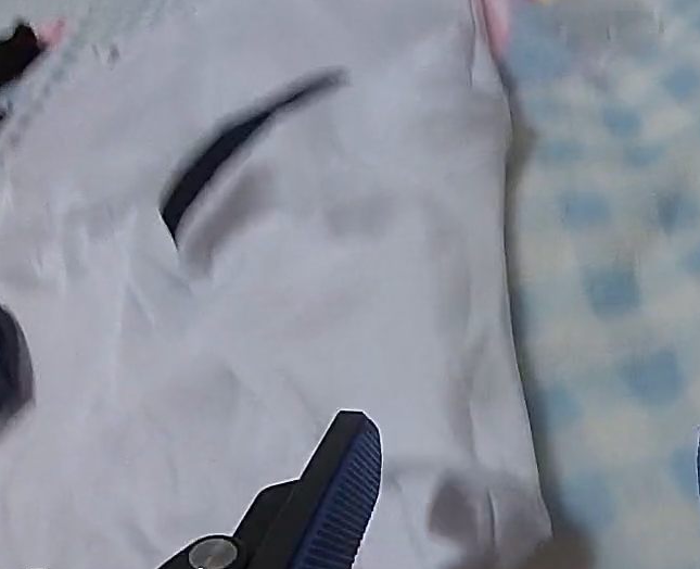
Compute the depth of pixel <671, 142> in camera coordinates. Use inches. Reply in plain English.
The camera is separated from pixel <671, 142> by 7.6in.
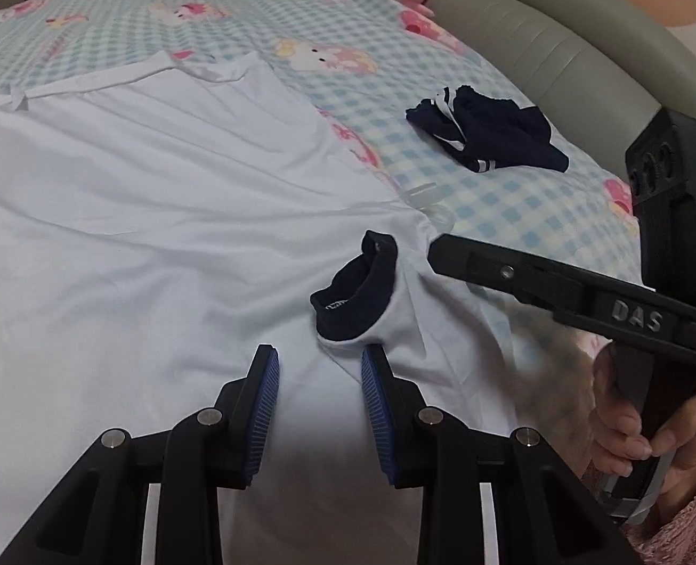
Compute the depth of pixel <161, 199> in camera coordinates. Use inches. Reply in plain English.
The camera is separated from pixel <161, 199> by 6.8in.
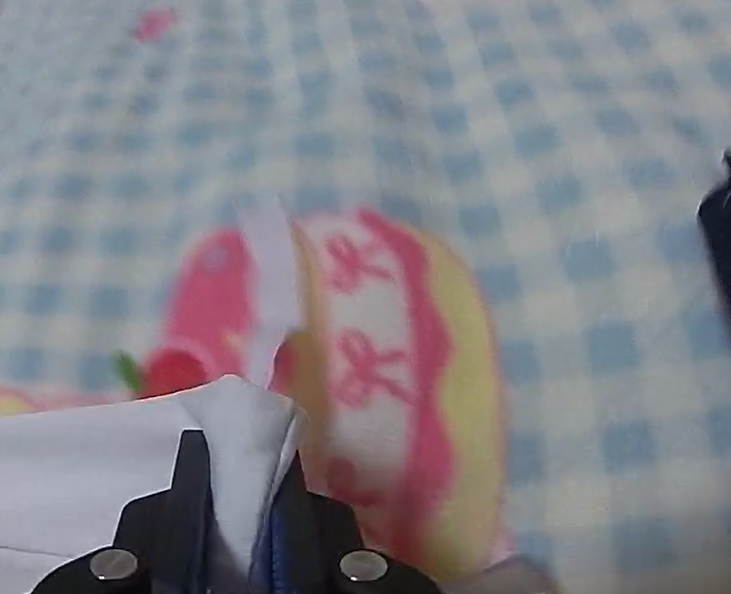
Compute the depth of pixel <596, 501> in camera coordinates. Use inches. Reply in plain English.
The camera is separated from pixel <596, 501> by 5.5in.
